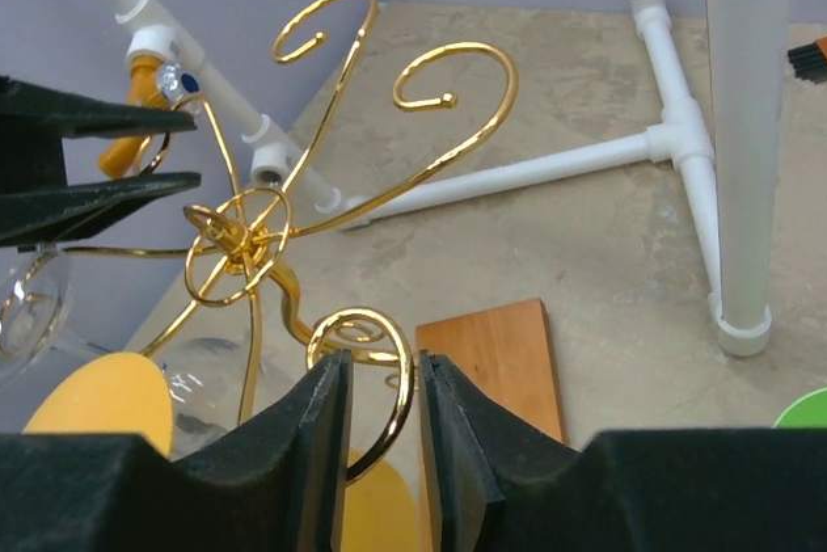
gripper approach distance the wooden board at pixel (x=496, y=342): 19.2 cm
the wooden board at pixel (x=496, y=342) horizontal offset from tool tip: 9.1 cm right
